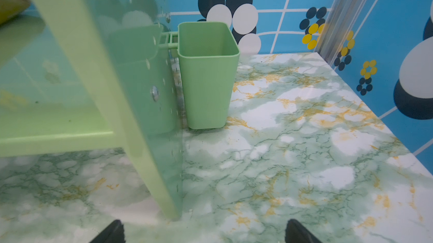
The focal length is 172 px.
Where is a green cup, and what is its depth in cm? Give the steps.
Pixel: (206, 73)
Opposite edges: (180, 76), (235, 73)
Size in the image = √((235 - 180)² + (76 - 73)²) = 55 px
Actual size ≈ 5.6 cm
Depth = focal length × actual size / size in the image = 172 × 5.6 / 55 = 17.5 cm
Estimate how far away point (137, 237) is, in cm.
16.2
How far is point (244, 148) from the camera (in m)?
0.224
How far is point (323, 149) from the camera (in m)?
0.221
